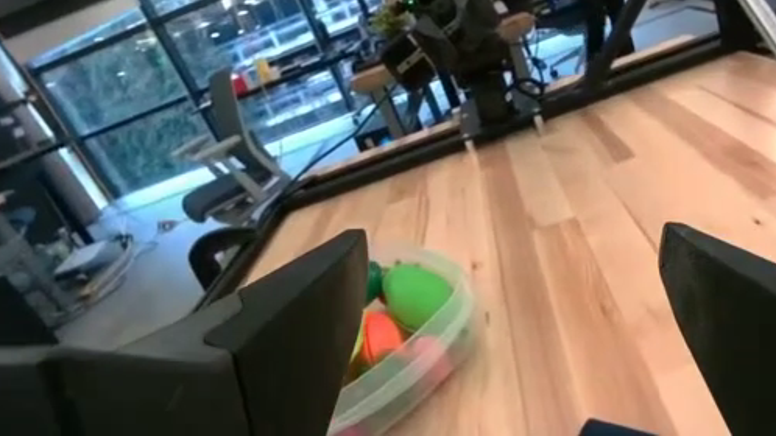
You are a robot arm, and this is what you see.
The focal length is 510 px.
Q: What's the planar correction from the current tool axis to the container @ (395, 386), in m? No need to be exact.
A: left 0.05, down 0.17
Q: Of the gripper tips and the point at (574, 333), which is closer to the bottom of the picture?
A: the point at (574, 333)
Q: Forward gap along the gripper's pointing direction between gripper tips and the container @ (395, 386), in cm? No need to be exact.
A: 14
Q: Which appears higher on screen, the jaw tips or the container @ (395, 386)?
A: the jaw tips
